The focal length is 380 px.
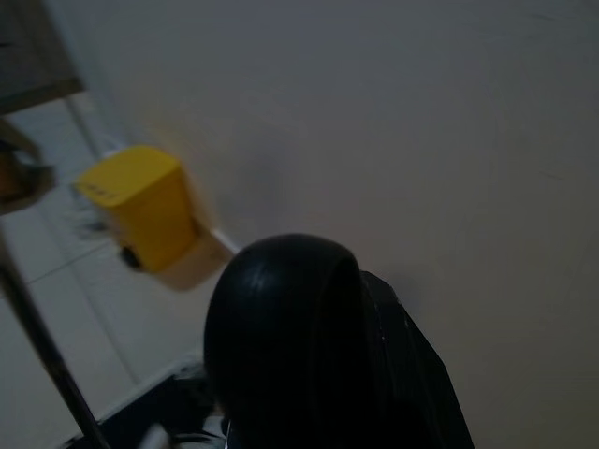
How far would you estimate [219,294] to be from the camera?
67mm

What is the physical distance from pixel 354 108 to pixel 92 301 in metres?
0.865

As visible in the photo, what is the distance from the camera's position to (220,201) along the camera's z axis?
0.822 metres

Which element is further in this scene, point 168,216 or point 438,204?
point 168,216

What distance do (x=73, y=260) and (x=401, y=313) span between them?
1.184m

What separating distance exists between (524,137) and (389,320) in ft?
0.807

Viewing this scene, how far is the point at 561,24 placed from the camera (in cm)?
21.6

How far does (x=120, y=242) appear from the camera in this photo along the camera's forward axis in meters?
0.978

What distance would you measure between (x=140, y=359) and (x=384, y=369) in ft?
2.934

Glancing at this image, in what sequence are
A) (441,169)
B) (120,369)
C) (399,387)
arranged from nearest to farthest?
(399,387), (441,169), (120,369)

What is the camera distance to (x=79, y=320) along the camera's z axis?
90.7cm

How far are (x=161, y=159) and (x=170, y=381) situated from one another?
513 mm

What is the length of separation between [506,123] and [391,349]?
0.253m

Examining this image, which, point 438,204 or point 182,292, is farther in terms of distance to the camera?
point 182,292

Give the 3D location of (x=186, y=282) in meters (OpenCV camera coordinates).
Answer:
(-0.286, 0.158, 0.965)

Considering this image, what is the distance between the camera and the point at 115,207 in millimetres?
838

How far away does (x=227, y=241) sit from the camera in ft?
2.938

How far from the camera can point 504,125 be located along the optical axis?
0.268 m

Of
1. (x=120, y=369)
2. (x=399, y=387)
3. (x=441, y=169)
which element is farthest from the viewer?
(x=120, y=369)

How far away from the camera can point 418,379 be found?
0.065 meters

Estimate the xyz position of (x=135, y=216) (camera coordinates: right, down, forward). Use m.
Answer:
(-0.377, -0.008, 0.872)

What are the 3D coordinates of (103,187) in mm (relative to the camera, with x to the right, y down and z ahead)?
(-456, -76, 884)
